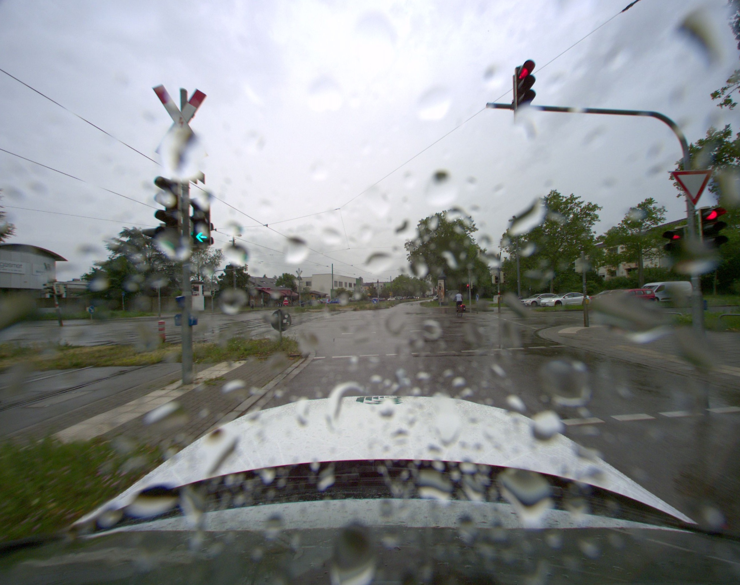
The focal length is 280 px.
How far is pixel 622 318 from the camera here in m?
15.0

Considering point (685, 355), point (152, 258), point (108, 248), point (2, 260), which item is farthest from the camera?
point (152, 258)

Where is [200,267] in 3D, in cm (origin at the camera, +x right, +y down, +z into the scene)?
(-2733, -358, 4333)

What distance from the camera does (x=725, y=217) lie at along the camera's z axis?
39520 mm

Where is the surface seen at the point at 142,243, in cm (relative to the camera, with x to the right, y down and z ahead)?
(-5047, -1018, 6014)

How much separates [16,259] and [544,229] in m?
68.8

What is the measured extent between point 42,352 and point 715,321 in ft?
71.6

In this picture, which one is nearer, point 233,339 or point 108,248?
point 233,339

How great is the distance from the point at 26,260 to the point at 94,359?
49751mm

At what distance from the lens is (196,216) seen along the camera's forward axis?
16.5 feet

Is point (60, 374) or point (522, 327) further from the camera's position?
point (522, 327)

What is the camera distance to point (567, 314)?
1785 centimetres

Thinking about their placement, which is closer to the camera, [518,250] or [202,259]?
[518,250]

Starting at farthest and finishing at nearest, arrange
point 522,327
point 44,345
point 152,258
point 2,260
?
point 152,258
point 2,260
point 522,327
point 44,345

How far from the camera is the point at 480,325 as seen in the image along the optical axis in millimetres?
13598

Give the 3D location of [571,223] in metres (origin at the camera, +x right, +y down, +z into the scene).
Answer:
(23.95, -8.10, 33.75)

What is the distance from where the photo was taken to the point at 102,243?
191 feet

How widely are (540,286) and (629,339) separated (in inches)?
1942

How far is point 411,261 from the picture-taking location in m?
50.8

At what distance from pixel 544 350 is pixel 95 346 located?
46.6 feet

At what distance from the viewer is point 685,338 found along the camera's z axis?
26.3 feet

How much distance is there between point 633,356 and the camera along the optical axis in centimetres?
644

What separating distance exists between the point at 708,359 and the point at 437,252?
132 feet
